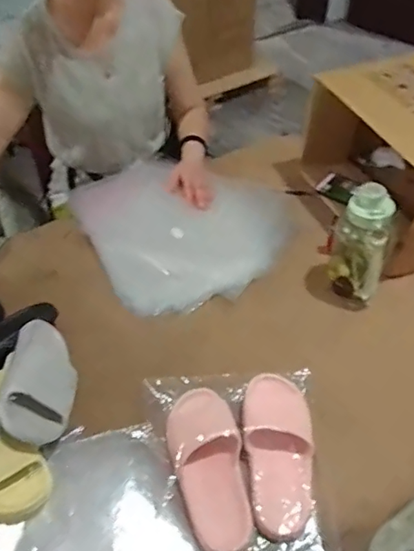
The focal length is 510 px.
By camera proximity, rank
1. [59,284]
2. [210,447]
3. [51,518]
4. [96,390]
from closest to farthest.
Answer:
[51,518], [210,447], [96,390], [59,284]

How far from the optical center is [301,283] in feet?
3.219

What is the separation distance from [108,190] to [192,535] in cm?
76.9

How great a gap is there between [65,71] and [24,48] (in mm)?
93

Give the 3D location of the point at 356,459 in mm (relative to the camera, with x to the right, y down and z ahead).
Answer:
(314, 387, 1047)

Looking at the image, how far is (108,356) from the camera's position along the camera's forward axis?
3.028ft

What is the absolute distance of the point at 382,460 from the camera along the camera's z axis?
1.043 metres

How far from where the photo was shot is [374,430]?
1.051 m

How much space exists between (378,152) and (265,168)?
0.896ft

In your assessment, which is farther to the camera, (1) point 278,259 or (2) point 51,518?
(1) point 278,259

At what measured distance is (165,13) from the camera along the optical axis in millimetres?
1137

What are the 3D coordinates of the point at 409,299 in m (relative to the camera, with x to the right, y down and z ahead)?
(0.413, 0.049, 1.045)

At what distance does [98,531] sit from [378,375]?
657mm

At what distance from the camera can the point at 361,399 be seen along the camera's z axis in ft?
3.463

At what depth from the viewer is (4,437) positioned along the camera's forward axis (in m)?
0.654

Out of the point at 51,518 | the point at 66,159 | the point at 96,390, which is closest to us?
the point at 51,518

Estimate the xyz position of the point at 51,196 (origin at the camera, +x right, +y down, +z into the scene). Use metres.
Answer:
(-0.413, -0.209, 1.373)

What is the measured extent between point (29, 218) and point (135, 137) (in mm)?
365

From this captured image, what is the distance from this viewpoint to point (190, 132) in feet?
4.265

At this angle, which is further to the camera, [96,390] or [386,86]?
[386,86]

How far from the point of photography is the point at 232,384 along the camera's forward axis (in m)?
0.864

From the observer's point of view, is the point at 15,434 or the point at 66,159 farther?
the point at 66,159

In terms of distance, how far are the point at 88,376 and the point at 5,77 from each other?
0.682 m
